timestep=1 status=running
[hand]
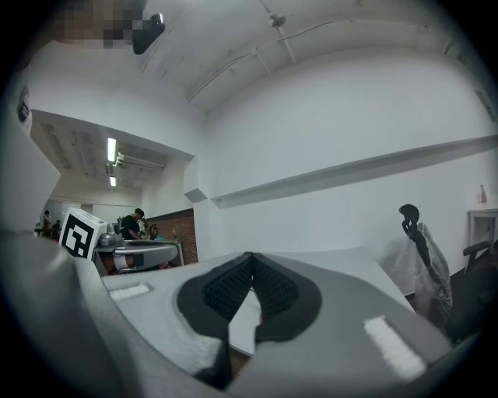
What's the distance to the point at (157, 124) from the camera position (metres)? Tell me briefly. That's 1.085 m.
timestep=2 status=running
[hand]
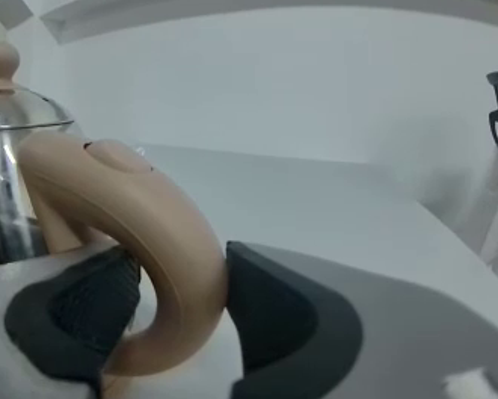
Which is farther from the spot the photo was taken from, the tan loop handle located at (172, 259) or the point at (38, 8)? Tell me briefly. Looks like the point at (38, 8).
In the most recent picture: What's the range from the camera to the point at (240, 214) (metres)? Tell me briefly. Depth: 0.472 m.
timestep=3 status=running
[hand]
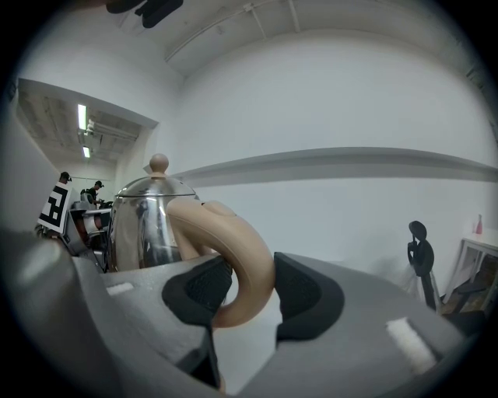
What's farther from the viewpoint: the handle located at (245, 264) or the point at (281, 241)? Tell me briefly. Probably the point at (281, 241).
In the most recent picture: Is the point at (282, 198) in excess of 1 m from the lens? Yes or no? no
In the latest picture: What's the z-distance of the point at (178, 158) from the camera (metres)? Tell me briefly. 1.072 m, roughly.
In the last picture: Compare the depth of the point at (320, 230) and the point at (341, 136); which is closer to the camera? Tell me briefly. Going with the point at (341, 136).
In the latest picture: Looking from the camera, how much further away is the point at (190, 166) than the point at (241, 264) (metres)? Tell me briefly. 0.898 m farther.
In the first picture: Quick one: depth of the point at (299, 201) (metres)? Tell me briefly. It's 1.087 m away.
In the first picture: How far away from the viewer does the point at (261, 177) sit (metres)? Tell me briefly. Its depth is about 1.153 m.
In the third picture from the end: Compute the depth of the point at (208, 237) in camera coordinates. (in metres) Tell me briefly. 1.466 m from the camera.
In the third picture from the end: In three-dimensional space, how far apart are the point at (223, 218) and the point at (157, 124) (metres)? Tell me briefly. It comes to 1.519 m.
